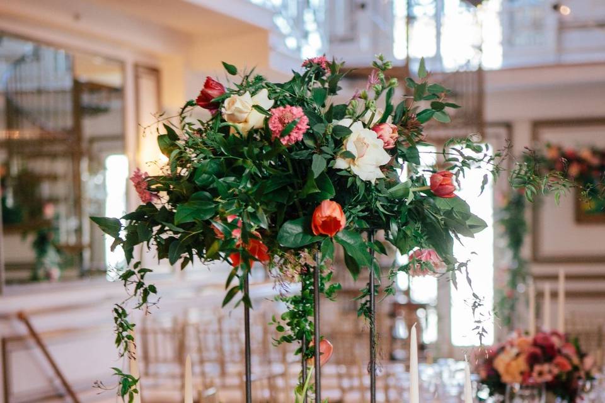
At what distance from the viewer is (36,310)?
16.5 ft

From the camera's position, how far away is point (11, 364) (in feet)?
15.8

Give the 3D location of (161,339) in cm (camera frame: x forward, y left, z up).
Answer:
(664, 139, -136)

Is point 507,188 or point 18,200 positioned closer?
point 18,200

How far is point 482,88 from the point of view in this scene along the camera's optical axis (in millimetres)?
6148

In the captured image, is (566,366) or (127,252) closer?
(127,252)

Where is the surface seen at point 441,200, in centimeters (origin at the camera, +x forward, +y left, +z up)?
(119, -25, 0)

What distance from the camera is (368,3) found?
8.05 metres

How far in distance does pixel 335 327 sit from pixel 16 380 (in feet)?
7.64

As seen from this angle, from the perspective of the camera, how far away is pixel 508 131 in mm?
8164

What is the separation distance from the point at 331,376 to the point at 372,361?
3.16m

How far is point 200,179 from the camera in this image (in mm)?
1123

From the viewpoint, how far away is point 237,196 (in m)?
1.10

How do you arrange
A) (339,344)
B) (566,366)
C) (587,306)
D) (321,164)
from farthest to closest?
(587,306) > (339,344) > (566,366) > (321,164)

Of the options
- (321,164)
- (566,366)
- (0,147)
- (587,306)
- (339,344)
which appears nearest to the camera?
(321,164)

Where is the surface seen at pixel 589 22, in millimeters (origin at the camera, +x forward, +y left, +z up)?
(7598, -3238, 2022)

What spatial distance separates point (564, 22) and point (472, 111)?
217 centimetres

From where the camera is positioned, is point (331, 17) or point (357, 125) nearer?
point (357, 125)

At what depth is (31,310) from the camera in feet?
16.4

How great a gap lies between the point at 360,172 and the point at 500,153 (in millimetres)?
261

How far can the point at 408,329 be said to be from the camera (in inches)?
208

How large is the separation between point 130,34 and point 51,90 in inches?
33.4

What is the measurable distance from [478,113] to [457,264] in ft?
16.5
